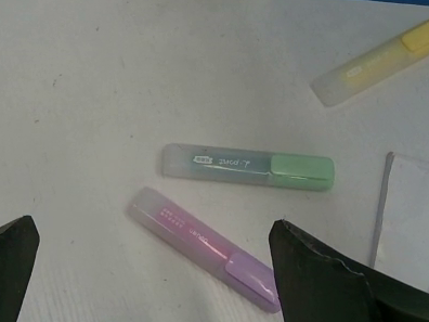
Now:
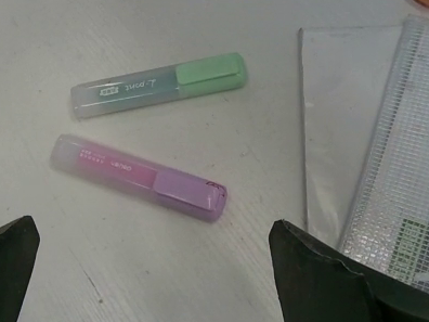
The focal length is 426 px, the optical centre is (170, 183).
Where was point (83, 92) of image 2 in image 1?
[177, 152]
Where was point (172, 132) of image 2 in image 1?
[250, 215]
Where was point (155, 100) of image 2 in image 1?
[243, 180]
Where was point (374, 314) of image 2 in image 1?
on the gripper
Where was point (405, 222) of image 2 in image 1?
out of view
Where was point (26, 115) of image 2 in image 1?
[113, 155]
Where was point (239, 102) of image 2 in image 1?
[320, 204]
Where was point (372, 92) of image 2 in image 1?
out of view
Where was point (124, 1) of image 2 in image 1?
[232, 75]
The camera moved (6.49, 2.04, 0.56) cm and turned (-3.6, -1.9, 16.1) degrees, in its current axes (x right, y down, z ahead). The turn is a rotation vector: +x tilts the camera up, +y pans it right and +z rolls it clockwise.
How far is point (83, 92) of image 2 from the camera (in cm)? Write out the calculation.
Match in image 1: (177, 152)
Lens distortion: small
Corrected for the turn = (177, 152) rotated by (3.6, 1.9, -16.1) degrees = (178, 123)
Parallax in x = 178 - 83 = 95 px
Pixels from centre = 178 - 170 = 8 px
Depth = (focal length * move right - pixels from centre * move ahead) / parallax = (426 * 6.49 - 8 * 0.56) / 95 = (2764.74 - 4.48) / 95 = 2760.26 / 95 = 29.1 cm
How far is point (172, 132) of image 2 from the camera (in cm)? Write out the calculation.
Match in image 1: (250, 215)
Lens distortion: small
Corrected for the turn = (250, 215) rotated by (3.6, 1.9, -16.1) degrees = (266, 163)
Parallax in x = 266 - 172 = 94 px
Pixels from centre = 266 - 170 = 96 px
Depth = (focal length * move right - pixels from centre * move ahead) / parallax = (426 * 6.49 - 96 * 0.56) / 94 = (2764.74 - 53.76) / 94 = 2710.98 / 94 = 28.8 cm
